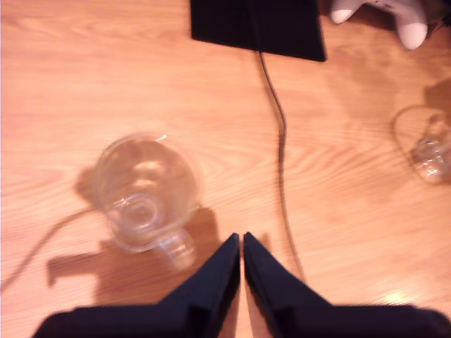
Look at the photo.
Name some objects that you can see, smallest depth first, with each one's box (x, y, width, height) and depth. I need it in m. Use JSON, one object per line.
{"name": "clear glass mug", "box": [94, 133, 106, 135], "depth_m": 0.304}
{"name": "small clear glass object", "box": [412, 138, 39, 44], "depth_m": 0.438}
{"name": "white game controller", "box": [330, 0, 98, 50], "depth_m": 0.474}

